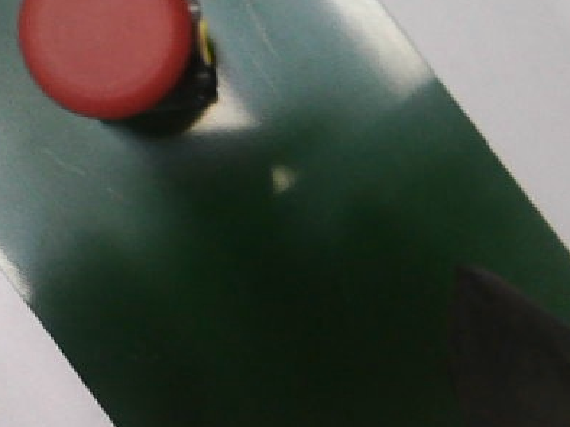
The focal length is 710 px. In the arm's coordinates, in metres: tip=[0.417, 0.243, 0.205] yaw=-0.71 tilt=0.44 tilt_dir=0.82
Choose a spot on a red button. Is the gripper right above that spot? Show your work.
Red button: at (104, 13)
Going straight down, the gripper lands at: (219, 268)
Gap right in the picture ≈ -0.021 m
Gap up in the picture ≈ 0.055 m
Picture right, in the arm's axes = (cos(yaw), sin(yaw)) = (cos(-0.71), sin(-0.71)) = (0.758, -0.652)
Picture up, in the arm's axes = (-sin(yaw), cos(yaw)) = (0.652, 0.758)
Move = gap right × picture right + gap up × picture up = -0.021 × (0.758, -0.652) + 0.055 × (0.652, 0.758) = (0.020, 0.055) m
Target = tip + move = (0.417, 0.243) + (0.020, 0.055) = (0.437, 0.298) m
Length of the move = √(0.020² + 0.055²) = 0.059 m
Lined up (within 0.02 m)? 0.059 ≥ 0.02, so no
